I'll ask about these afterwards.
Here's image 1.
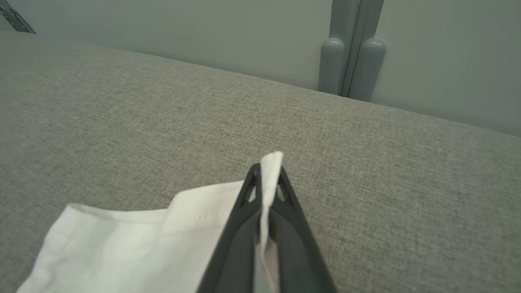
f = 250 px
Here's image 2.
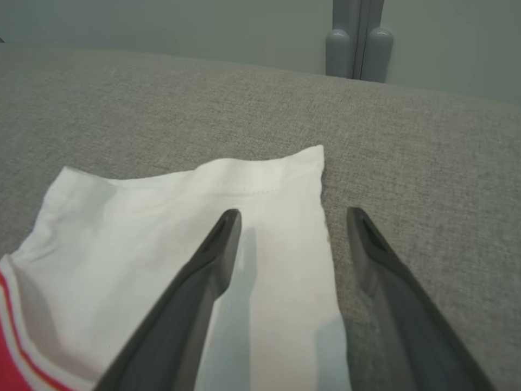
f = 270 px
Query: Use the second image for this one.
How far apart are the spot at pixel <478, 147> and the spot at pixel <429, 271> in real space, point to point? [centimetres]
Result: 6.8 cm
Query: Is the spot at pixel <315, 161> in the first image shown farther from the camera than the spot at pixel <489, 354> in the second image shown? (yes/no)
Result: Yes
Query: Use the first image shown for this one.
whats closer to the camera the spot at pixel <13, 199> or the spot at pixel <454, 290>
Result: The spot at pixel <454, 290>
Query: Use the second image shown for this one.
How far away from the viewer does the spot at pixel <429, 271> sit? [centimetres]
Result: 9.2 cm
